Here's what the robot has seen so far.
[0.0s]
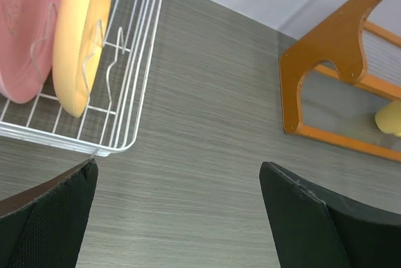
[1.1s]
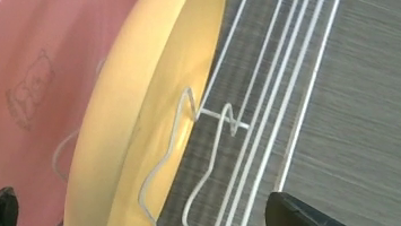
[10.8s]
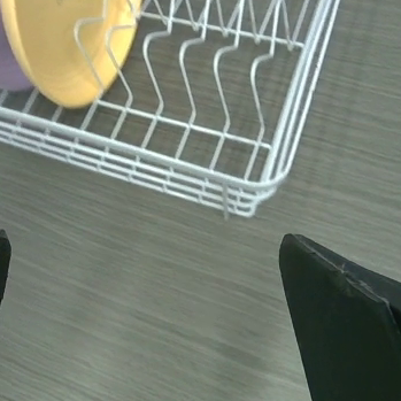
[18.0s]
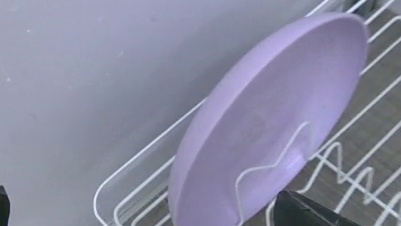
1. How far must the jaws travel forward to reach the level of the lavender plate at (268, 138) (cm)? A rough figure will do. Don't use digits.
fourteen centimetres
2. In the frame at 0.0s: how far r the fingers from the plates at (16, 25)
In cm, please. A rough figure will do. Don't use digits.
twenty-six centimetres
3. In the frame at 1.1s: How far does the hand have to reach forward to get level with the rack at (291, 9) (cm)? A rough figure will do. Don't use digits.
twenty-six centimetres
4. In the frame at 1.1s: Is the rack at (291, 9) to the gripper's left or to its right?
right
